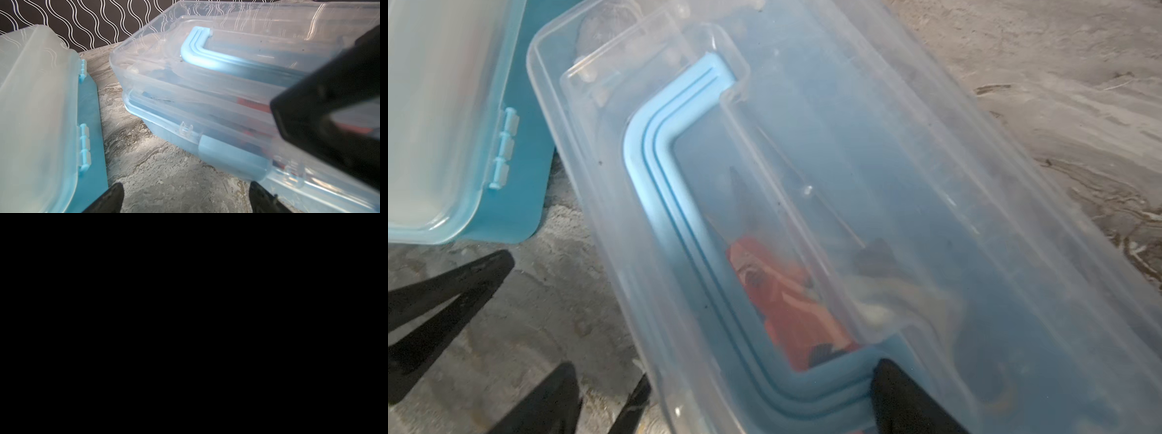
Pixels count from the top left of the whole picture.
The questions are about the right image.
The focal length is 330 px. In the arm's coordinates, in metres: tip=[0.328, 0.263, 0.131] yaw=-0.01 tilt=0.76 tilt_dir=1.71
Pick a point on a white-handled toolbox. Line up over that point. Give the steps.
White-handled toolbox: at (396, 85)
Going straight down, the gripper lands at: (756, 338)
Error right in the image ~ -0.181 m
Error up in the image ~ 0.121 m
Image right, in the arm's axes = (cos(yaw), sin(yaw)) = (cos(-0.01), sin(-0.01)) = (1.000, -0.010)
Image up, in the arm's axes = (-sin(yaw), cos(yaw)) = (0.010, 1.000)
Move = error right * image right + error up * image up = -0.181 * (1.000, -0.010) + 0.121 * (0.010, 1.000) = (-0.180, 0.123) m
Target = tip + move = (0.328, 0.263) + (-0.180, 0.123) = (0.148, 0.386) m
Distance to move = sqrt((-0.180)**2 + 0.123**2) = 0.218 m
Lined up to begin with (within 0.02 m)? 0.218 >= 0.02, so no
